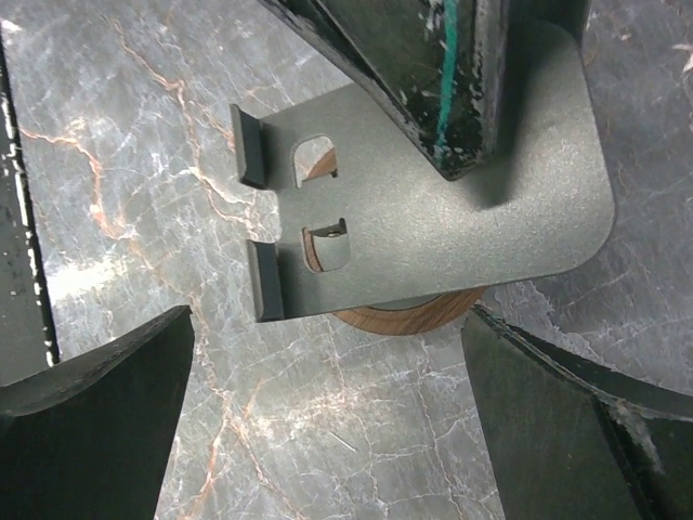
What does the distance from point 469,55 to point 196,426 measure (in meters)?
0.213

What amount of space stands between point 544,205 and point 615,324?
101 millimetres

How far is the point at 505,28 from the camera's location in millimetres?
90

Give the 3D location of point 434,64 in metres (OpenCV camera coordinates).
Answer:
(0.017, -0.039, 0.093)

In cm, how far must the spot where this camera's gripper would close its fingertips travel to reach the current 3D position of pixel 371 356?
7.1

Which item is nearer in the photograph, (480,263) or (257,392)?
(480,263)

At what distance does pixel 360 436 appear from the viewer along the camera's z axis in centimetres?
21.2

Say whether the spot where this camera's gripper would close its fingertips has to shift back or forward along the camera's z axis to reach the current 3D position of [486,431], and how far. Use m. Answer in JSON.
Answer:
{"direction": "back", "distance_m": 0.022}

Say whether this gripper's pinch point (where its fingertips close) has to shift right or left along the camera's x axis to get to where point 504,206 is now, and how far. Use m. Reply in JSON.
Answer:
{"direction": "right", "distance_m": 0.046}

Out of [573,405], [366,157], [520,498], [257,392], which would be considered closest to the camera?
[573,405]

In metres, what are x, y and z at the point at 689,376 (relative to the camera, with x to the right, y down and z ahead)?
(0.131, 0.044, 0.181)

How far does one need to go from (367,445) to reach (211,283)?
109 millimetres

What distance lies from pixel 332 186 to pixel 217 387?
0.137m

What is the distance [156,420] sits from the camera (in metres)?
0.115

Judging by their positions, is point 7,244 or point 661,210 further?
point 7,244

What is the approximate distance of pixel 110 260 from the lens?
0.823 feet

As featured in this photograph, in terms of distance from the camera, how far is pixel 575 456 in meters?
0.082

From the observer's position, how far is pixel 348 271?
0.453ft

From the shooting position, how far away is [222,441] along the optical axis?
229 mm

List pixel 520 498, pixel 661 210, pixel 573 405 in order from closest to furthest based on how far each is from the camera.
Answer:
pixel 573 405
pixel 520 498
pixel 661 210

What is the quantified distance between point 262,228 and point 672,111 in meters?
0.180

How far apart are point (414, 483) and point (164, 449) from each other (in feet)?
0.407

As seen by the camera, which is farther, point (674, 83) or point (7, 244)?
point (7, 244)

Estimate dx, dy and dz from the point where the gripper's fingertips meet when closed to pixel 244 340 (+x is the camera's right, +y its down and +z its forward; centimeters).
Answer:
(-4.4, 2.2, 7.9)

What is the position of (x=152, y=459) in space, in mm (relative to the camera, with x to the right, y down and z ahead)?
(-47, 49, 112)

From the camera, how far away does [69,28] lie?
26.7 cm

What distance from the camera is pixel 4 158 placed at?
0.899 ft
